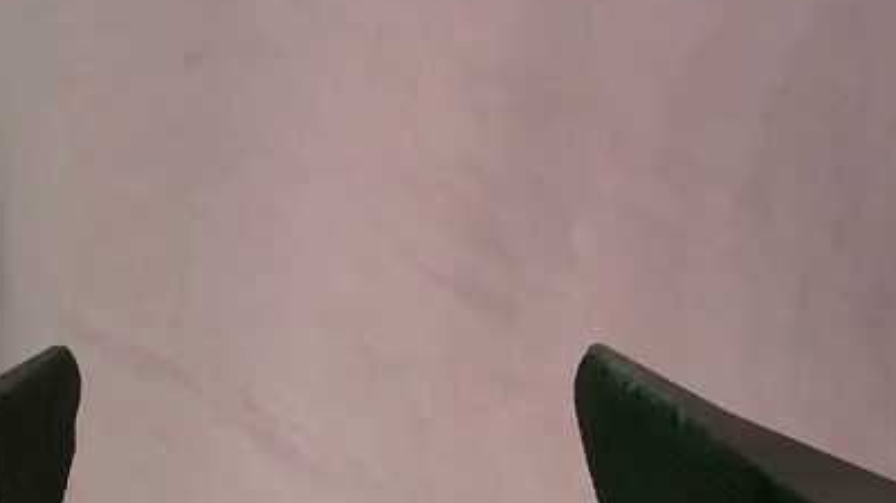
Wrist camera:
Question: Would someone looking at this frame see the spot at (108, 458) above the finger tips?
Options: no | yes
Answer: no

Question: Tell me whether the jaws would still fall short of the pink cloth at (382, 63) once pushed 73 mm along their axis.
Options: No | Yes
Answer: Yes

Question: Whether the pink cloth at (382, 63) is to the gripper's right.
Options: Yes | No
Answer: Yes

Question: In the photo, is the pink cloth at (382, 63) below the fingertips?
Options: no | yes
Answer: no

